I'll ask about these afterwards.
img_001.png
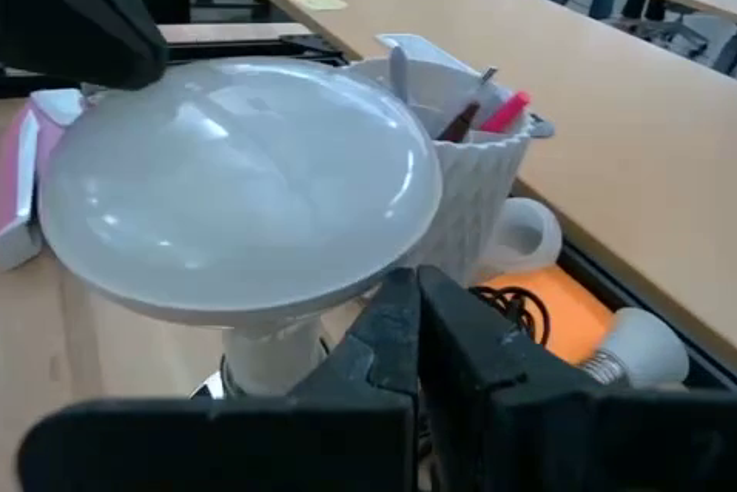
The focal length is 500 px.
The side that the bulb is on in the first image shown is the right.
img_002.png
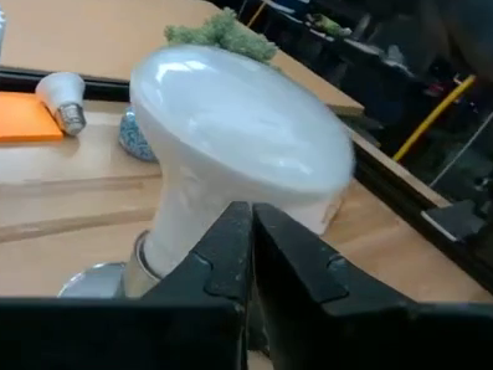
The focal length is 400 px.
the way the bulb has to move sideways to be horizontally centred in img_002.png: right.
